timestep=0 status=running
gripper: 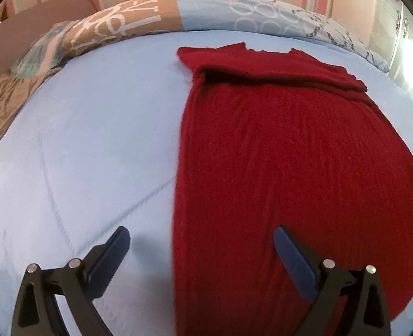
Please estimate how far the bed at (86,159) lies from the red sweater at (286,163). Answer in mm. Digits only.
209
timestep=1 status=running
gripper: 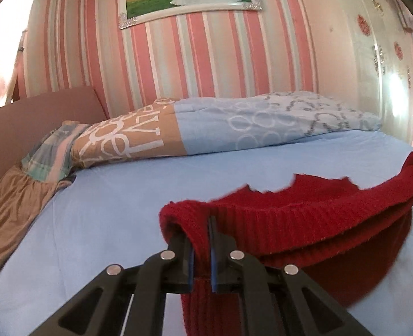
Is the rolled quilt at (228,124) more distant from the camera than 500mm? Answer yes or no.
Yes.
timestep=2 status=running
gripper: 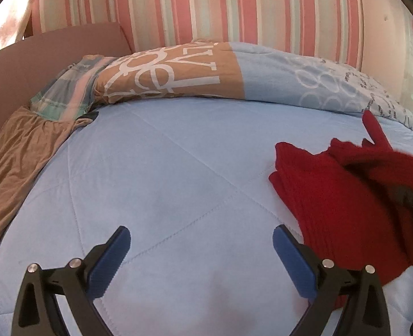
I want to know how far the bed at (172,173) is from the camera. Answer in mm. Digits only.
295
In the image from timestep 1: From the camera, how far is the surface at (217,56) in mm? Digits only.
1333
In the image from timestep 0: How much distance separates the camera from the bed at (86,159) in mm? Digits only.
167
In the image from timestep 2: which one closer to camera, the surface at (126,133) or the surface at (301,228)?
surface at (301,228)
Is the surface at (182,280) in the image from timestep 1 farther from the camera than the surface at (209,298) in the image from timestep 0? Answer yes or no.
No.
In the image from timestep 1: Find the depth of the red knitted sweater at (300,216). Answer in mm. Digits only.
126
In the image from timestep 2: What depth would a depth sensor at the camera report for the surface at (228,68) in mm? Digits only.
486
